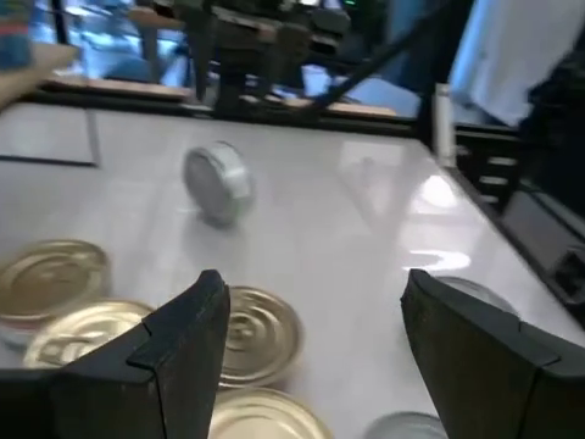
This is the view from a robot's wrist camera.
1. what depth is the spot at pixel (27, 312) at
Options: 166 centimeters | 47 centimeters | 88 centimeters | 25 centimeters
25 centimeters
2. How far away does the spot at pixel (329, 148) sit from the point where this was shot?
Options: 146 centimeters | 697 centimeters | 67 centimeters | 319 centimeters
67 centimeters
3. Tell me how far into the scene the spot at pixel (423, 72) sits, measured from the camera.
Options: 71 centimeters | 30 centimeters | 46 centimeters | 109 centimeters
71 centimeters
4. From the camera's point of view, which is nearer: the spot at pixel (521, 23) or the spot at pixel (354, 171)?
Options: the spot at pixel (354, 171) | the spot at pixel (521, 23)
the spot at pixel (354, 171)
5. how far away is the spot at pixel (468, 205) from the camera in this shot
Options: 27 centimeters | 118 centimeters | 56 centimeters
56 centimeters
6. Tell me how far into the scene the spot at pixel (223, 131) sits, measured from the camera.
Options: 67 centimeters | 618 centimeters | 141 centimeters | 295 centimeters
67 centimeters
